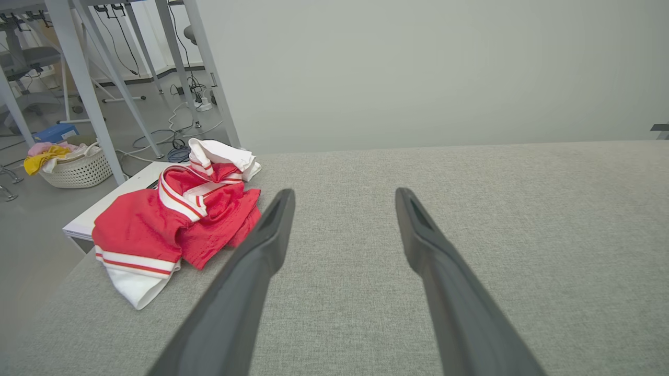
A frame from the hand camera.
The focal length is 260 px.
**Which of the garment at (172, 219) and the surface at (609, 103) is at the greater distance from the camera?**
The surface at (609, 103).

